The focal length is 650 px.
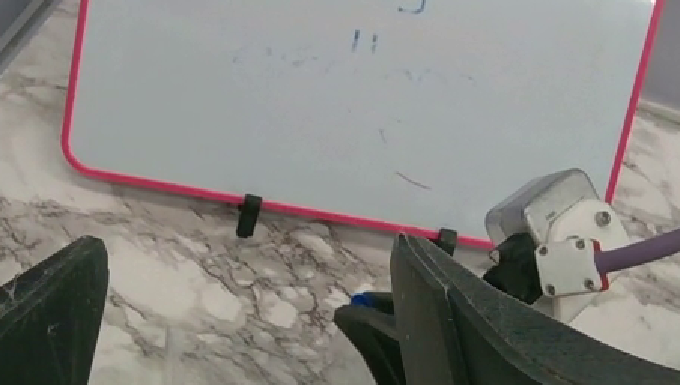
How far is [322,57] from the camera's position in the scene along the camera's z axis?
0.48 m

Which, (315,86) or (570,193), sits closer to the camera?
(570,193)

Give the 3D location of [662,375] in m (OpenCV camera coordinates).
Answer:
(0.035, 0.020, 0.074)

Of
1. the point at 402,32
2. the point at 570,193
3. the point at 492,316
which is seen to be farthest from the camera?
the point at 402,32

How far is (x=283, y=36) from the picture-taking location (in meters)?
0.47

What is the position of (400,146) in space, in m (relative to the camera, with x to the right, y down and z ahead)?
(0.045, -0.035, 0.494)

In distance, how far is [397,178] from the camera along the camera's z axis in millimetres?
498

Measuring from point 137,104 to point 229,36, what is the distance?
0.08 metres

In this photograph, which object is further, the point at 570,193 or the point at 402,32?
the point at 402,32

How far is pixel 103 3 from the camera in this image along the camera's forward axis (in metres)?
0.46

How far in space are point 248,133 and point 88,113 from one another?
0.396 ft

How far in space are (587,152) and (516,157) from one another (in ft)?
0.18

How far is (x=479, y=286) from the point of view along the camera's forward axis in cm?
11.2

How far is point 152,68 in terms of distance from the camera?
1.531ft

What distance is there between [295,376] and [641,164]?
0.42m

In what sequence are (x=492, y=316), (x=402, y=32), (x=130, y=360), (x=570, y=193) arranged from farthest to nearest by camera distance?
(x=402, y=32), (x=130, y=360), (x=570, y=193), (x=492, y=316)

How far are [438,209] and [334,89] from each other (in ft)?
0.40

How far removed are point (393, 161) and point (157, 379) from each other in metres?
0.23

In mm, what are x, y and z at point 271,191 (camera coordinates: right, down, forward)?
(-52, -1, 490)

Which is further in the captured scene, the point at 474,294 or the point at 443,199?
the point at 443,199

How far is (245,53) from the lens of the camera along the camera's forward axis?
471 mm

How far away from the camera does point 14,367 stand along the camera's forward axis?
3.55 inches

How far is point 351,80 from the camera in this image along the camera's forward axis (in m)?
0.48
